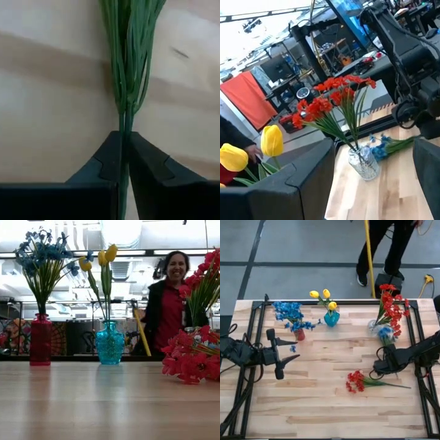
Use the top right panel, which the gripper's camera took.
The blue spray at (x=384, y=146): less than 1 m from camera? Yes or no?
Yes

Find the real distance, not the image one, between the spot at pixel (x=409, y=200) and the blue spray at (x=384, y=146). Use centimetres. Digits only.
20.7

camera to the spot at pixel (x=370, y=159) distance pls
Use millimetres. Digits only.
567

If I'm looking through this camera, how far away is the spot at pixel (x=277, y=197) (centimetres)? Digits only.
4.8

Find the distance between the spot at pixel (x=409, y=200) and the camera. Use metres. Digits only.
0.435

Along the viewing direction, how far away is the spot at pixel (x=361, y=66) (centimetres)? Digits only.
113.2

